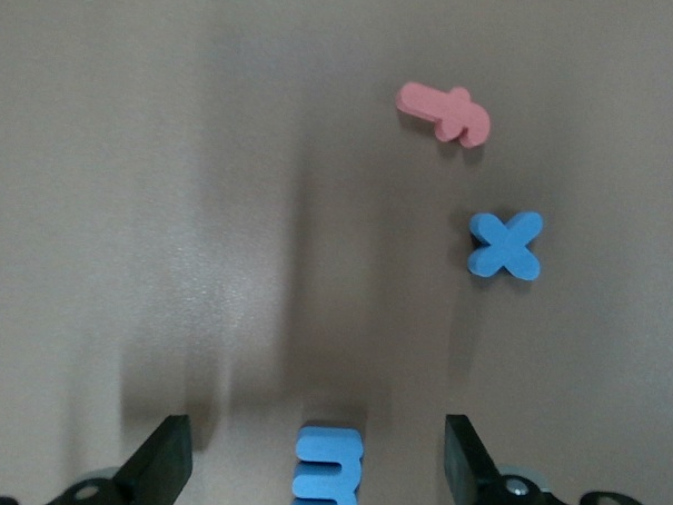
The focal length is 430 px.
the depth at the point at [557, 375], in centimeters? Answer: 16.4 cm
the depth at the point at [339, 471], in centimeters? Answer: 15.4 cm
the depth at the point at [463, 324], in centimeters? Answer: 16.1 cm
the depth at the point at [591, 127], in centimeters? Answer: 16.2 cm
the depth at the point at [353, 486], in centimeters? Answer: 15.4 cm
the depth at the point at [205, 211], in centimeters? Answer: 15.2 cm
